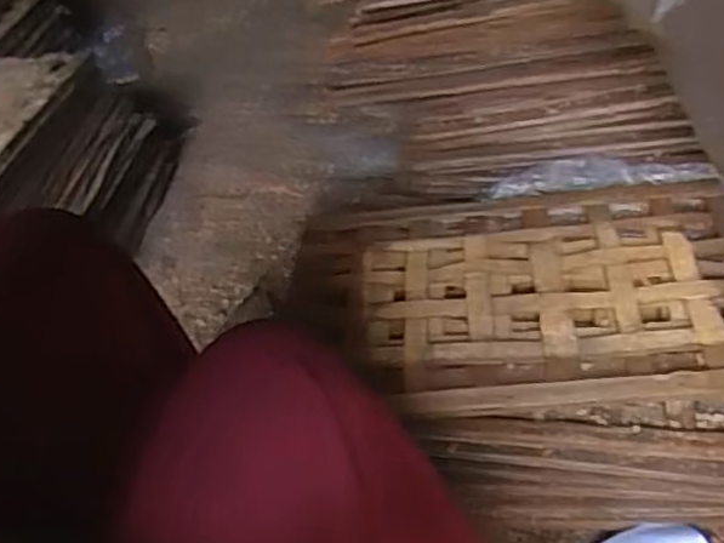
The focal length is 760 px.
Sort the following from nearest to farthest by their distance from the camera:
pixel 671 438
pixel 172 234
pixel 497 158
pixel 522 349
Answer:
pixel 671 438
pixel 522 349
pixel 497 158
pixel 172 234

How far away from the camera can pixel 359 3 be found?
984 mm

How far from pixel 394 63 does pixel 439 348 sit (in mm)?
413

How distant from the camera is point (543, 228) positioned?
3.133 ft

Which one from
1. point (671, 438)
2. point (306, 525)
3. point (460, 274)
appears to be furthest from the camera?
point (460, 274)

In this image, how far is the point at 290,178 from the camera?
156.9cm

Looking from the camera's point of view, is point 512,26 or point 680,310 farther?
point 512,26

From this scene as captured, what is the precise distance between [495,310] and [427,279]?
0.099 m

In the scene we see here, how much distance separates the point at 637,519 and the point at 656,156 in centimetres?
47.8

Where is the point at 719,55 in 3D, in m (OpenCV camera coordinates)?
(0.296, -0.179, 0.618)

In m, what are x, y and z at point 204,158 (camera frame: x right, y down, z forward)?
(-0.350, -0.252, 1.699)

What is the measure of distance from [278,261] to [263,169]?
0.346 m

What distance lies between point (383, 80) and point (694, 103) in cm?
47.2

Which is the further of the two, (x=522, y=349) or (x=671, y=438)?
(x=522, y=349)

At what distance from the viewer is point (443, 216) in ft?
3.343

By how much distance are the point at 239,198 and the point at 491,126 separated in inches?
25.29

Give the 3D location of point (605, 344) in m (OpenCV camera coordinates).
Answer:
(0.259, 0.078, 0.798)

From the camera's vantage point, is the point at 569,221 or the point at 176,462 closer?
the point at 176,462

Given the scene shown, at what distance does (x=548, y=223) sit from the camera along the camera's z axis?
989mm

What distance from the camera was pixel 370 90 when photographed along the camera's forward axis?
105.8cm

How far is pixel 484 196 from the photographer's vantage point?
1.064 metres

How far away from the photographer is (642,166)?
101.1cm

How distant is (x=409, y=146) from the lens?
108.2 cm
